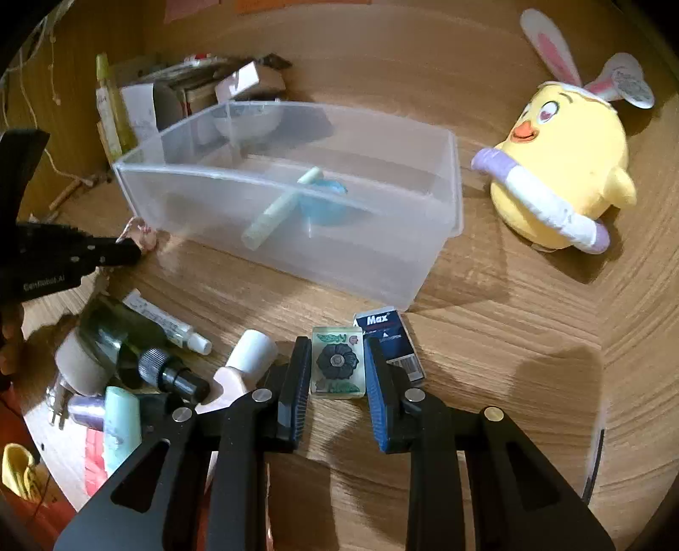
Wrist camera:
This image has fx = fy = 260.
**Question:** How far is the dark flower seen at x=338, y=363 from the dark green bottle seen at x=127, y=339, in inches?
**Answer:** 4.3

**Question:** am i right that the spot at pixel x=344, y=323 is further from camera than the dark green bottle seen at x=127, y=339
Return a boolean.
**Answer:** true

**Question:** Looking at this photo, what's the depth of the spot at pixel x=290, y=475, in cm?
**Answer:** 10.1

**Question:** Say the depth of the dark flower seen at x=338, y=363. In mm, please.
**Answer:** 123

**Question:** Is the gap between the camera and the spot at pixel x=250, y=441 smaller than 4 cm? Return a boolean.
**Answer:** false

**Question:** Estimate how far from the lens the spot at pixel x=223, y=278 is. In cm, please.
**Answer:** 17.5

